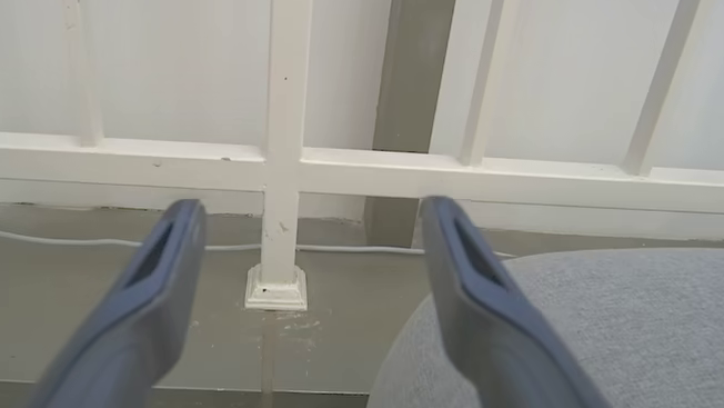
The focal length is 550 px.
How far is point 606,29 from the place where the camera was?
31.27 inches

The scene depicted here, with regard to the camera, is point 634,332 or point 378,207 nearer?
point 634,332

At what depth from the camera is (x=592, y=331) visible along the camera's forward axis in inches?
10.21

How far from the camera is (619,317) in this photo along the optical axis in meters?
0.265

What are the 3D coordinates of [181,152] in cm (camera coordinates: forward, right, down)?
(55.5, -19.1, -5.4)

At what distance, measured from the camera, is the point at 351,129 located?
0.857 metres

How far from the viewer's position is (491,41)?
1.799ft

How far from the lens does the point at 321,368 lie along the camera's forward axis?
1.857 ft

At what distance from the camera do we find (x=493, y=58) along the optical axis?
21.57 inches

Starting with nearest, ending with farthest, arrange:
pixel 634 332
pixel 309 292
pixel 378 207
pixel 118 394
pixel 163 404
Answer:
pixel 118 394, pixel 634 332, pixel 163 404, pixel 309 292, pixel 378 207

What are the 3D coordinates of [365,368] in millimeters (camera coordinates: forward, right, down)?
(575, 3, 169)

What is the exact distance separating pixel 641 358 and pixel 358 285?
468mm

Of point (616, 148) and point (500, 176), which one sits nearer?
point (500, 176)

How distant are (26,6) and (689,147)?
1.021 meters

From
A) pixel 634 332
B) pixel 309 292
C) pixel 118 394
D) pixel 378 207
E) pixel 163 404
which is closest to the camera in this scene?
pixel 118 394

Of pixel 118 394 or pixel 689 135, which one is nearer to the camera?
pixel 118 394

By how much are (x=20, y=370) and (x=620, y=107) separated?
33.92 inches

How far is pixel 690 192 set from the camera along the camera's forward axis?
0.631 m

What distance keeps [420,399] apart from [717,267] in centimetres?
16.8

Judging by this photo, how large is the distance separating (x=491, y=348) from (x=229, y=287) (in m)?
0.605

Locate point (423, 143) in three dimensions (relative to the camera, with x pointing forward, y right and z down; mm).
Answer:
(787, 86, -86)

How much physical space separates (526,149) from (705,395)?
685 mm

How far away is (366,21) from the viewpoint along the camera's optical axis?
2.541ft
